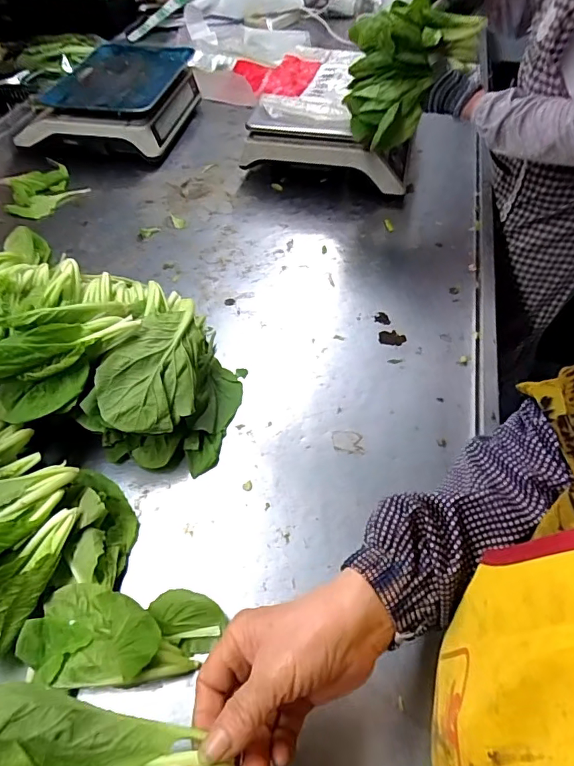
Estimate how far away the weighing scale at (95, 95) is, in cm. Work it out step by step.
Edge pixels: (39, 94), (197, 110)
Actual size ≈ 36.8 cm
Size in the image = sqrt((197 - 39)^2 + (110 - 94)^2) = 159 px
Focal length ≈ 470 px
Depth = focal length * actual size / size in the image = 470 * 36.8 / 159 = 108.8 cm
